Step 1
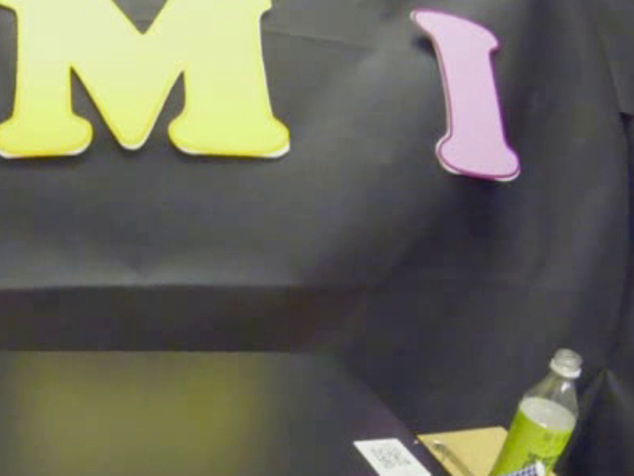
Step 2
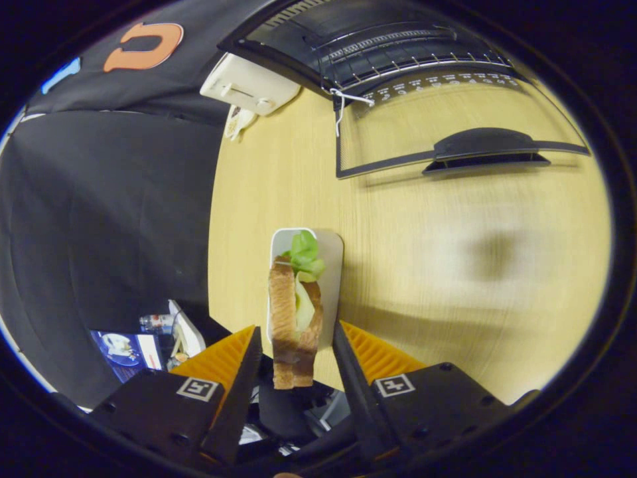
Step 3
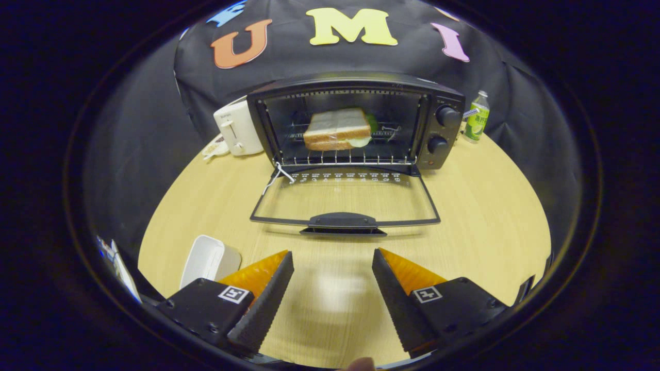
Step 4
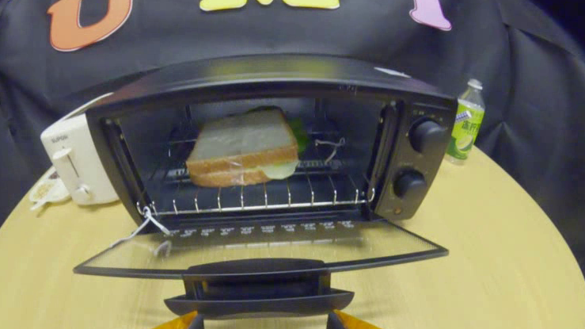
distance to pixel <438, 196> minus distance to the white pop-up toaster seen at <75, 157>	0.11 m
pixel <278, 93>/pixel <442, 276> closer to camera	Pixel <278, 93>
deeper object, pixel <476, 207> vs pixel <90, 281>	Pixel <476, 207>
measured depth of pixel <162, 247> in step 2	0.74 m
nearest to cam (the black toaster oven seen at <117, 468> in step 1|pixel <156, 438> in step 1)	The black toaster oven seen at <117, 468> in step 1
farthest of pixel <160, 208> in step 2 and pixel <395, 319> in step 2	Pixel <160, 208> in step 2
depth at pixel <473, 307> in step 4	0.17 m
